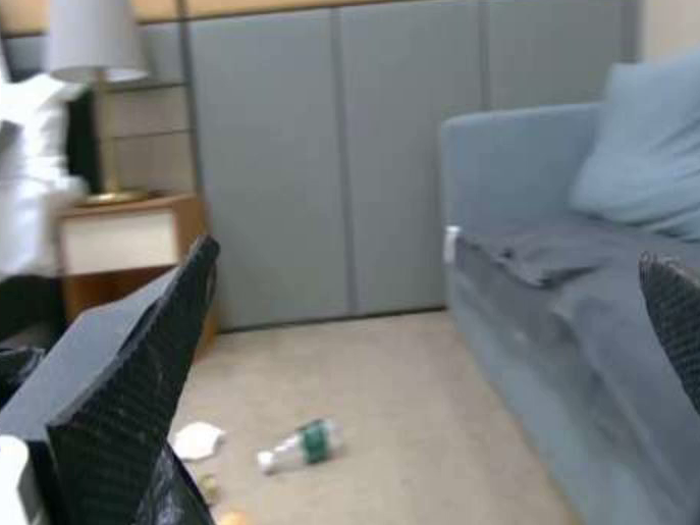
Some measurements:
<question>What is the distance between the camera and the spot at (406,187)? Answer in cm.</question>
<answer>Roughly 192.0 cm.</answer>
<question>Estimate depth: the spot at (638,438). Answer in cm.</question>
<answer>Roughly 58.0 cm.</answer>
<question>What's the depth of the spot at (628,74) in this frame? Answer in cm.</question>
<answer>135.1 cm, roughly.</answer>
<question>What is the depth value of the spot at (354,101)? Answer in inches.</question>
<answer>74.4 in from the camera.</answer>
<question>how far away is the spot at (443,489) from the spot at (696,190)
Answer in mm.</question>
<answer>Straight line: 722 mm.</answer>
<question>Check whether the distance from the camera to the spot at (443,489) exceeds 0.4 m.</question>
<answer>Yes</answer>
